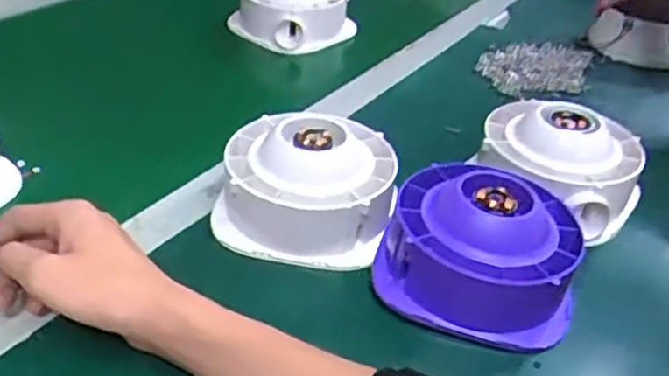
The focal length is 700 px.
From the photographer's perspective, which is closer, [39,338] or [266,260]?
[39,338]

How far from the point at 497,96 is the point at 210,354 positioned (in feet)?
1.629

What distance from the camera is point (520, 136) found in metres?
0.573

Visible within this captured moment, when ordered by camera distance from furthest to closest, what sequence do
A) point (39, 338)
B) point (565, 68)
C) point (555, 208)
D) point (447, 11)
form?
point (447, 11) > point (565, 68) > point (555, 208) > point (39, 338)

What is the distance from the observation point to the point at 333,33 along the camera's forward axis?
31.89 inches

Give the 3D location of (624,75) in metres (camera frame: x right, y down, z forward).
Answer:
(0.331, -0.128, 0.792)

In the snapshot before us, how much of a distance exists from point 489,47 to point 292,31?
8.95 inches

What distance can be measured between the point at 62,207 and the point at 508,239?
0.277 m

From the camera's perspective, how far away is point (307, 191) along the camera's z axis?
49.1cm

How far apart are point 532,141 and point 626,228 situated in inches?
4.14

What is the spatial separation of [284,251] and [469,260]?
5.50 inches

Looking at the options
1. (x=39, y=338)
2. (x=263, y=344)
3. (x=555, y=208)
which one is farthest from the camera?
(x=555, y=208)

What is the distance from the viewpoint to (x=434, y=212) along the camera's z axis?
0.469 metres

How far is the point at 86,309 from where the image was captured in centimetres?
38.4

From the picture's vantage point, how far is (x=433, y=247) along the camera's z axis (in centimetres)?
44.4

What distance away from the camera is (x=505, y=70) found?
2.522ft

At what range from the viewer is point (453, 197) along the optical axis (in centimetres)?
47.0

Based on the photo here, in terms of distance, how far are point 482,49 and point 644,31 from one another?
0.586 ft

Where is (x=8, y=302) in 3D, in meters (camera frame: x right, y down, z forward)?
(-0.195, 0.068, 0.416)

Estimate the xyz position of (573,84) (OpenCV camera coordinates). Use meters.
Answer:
(0.261, -0.113, 0.760)

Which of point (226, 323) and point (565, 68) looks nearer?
point (226, 323)

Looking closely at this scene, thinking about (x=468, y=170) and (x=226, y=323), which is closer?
(x=226, y=323)

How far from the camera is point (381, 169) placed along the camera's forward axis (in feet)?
1.690
